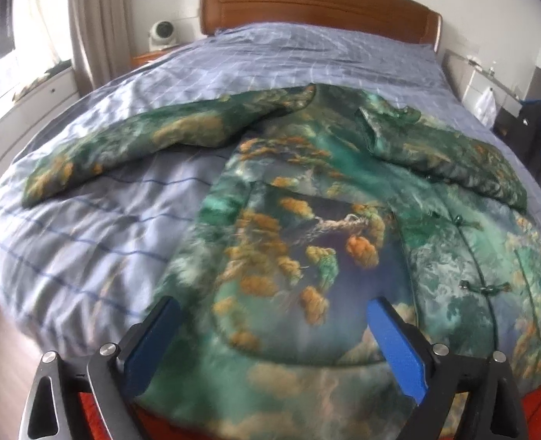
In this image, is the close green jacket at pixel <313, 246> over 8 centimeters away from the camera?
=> yes
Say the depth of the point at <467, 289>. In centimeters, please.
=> 14.9
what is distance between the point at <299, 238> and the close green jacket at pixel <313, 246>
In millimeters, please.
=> 13
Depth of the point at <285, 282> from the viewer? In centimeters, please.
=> 15.4
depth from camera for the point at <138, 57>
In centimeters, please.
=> 133.0
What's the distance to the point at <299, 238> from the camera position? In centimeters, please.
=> 17.9
